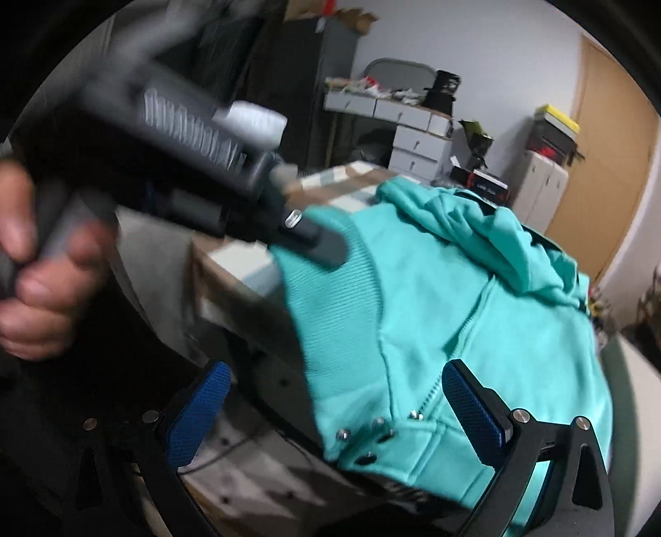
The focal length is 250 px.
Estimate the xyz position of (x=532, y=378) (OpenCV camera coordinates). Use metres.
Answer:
(0.191, 0.090, 0.186)

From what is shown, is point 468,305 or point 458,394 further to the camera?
point 468,305

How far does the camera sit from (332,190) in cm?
50.1

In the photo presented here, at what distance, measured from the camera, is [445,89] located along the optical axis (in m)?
1.109

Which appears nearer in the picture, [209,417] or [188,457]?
[188,457]

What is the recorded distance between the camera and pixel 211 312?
0.295 metres

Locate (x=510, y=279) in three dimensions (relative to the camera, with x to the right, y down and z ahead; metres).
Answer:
(0.252, -0.010, 0.313)

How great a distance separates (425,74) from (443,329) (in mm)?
2017

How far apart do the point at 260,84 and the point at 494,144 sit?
1934 millimetres

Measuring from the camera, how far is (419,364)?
18.5 cm

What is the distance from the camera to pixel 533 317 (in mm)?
277

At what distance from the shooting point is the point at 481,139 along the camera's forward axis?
129.3cm

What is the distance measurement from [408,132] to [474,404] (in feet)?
5.502

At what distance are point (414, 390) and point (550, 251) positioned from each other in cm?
43.0

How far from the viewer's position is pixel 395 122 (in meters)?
1.484

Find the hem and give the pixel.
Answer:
(372, 438)

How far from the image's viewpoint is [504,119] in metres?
1.258

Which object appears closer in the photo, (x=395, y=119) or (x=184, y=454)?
(x=184, y=454)
